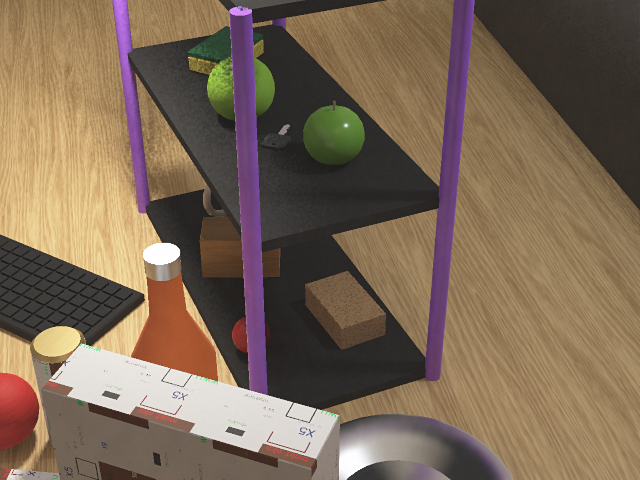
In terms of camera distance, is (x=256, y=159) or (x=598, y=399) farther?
(x=598, y=399)

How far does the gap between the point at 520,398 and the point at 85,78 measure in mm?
993

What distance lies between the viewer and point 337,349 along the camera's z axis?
1.19 meters

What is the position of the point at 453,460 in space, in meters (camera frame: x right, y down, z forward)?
(0.136, 0.224, 1.052)

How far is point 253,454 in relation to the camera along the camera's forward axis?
0.69 metres

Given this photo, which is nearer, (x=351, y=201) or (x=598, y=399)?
(x=351, y=201)

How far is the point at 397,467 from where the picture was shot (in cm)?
105.2

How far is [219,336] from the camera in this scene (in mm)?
1204

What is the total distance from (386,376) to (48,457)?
370 mm

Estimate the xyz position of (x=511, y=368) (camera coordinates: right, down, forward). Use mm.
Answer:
(218, 146, 1178)

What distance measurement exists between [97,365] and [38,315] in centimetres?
49.8

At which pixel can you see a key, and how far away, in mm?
(277, 140), 1110 mm

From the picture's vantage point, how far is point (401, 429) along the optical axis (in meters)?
1.08

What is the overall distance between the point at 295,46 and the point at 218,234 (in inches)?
10.17

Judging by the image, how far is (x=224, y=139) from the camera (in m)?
1.12

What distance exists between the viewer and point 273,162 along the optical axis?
1080 millimetres

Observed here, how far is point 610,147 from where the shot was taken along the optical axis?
4.932 ft

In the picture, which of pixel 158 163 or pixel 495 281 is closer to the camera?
pixel 495 281
